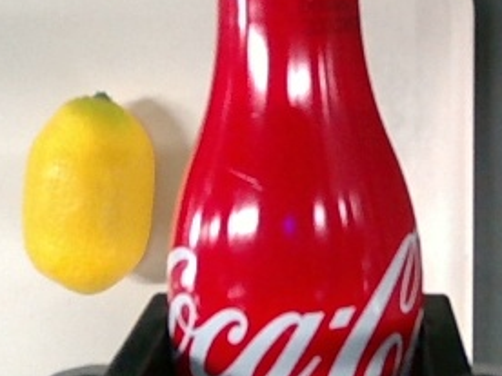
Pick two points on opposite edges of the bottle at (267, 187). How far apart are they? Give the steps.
Physical size ≈ 4.0 cm
Edges: (184, 187), (404, 187)
Size in the image = 404 - 184 = 220 px
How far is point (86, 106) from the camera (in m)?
0.288
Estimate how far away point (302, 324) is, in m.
0.115
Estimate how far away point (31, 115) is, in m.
0.334
